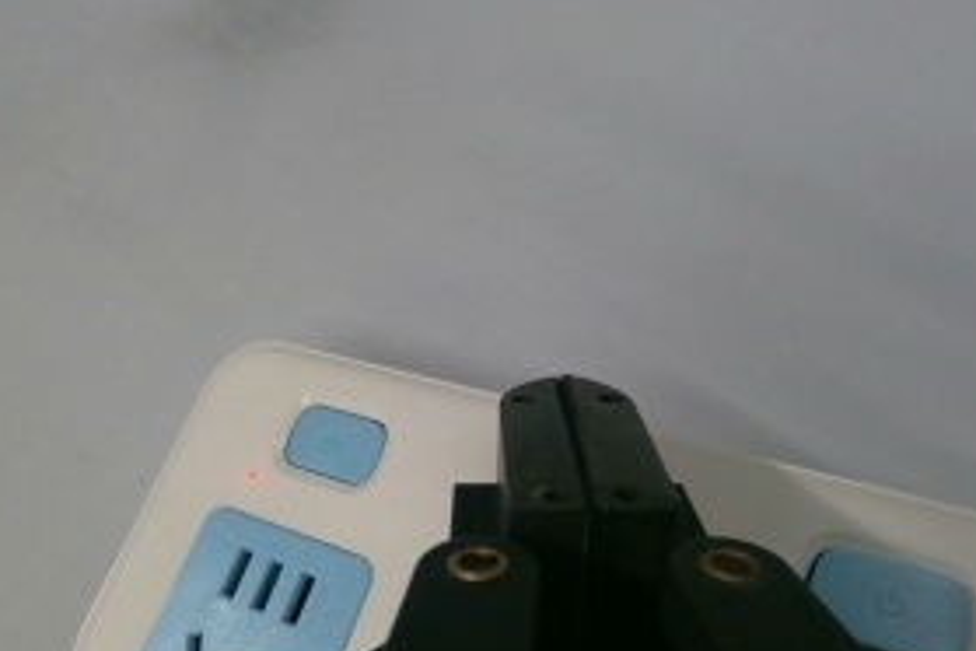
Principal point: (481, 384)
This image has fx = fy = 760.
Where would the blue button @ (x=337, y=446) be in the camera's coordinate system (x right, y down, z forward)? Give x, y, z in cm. (-2.4, 1.0, 12.5)
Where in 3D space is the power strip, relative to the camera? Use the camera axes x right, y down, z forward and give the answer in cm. (-3.0, 2.1, 12.2)
